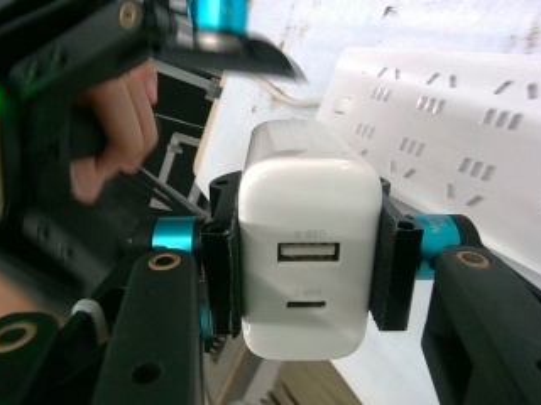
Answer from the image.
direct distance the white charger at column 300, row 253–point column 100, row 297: 4.5 centimeters.
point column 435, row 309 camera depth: 7.7 centimeters.
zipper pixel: Not in this picture.
